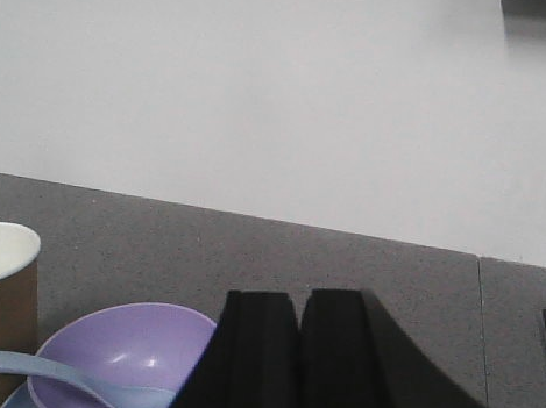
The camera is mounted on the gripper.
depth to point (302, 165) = 0.719 metres
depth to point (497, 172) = 0.649 metres
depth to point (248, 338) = 0.098 metres
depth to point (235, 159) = 0.743 metres
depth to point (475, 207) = 0.671 metres
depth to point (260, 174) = 0.741 metres
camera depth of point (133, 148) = 0.781 metres
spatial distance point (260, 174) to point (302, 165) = 0.058 metres
